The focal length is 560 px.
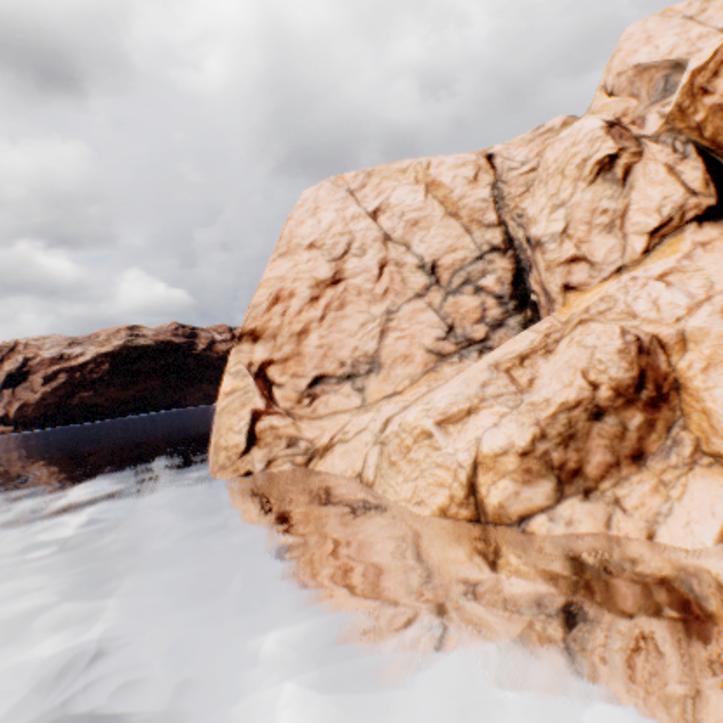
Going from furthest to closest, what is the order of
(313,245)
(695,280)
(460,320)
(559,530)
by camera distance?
(313,245) → (460,320) → (695,280) → (559,530)

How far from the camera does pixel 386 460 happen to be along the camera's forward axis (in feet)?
112

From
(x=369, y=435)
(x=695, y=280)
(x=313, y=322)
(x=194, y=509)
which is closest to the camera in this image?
(x=695, y=280)

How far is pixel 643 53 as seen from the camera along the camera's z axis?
54.7 metres

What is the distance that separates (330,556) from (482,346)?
28115 mm

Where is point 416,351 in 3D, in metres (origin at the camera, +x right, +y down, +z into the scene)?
(4.75, -1.08, 49.87)

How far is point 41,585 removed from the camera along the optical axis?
1017 inches

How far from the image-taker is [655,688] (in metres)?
15.0

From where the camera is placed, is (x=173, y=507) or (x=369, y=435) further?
(x=369, y=435)

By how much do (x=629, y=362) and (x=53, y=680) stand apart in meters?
25.9

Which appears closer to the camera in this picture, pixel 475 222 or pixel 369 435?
pixel 369 435

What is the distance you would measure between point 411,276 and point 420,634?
39146 mm

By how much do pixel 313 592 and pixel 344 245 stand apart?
133 ft

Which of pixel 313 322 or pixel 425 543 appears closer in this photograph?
pixel 425 543

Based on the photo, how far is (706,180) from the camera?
33990mm

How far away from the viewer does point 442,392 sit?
113 ft

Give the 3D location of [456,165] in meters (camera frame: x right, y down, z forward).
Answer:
(9.31, -19.44, 53.31)

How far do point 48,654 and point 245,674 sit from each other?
7.57 meters

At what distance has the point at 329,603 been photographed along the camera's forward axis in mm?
21204

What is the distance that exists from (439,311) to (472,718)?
3943 centimetres

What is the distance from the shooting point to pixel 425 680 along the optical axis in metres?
16.3

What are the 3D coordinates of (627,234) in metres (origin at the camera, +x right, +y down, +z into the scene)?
(17.04, -8.27, 35.89)

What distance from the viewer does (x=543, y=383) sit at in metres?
29.9
